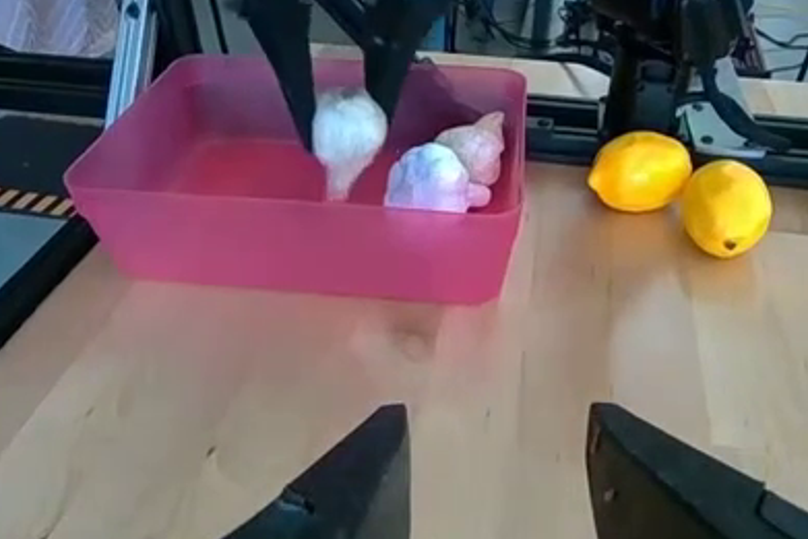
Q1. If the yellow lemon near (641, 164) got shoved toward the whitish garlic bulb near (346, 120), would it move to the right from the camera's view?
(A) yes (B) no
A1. B

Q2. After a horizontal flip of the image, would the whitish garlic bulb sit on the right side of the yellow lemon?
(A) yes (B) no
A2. A

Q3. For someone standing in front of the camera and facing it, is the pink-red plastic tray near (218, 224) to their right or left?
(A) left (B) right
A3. B

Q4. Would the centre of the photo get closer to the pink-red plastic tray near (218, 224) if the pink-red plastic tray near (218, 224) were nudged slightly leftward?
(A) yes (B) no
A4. B

